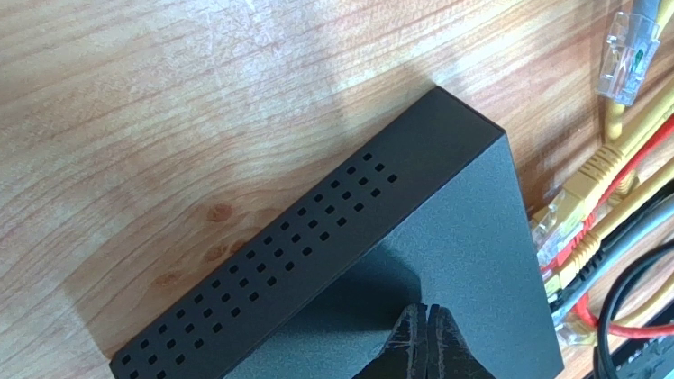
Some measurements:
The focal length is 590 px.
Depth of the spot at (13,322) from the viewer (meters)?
0.119
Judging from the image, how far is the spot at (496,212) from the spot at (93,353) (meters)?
0.097
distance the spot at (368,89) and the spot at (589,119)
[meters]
0.097
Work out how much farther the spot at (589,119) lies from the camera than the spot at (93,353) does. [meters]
0.059
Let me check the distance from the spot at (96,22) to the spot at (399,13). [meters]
0.059
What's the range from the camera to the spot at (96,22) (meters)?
0.100
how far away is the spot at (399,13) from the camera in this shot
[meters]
0.129
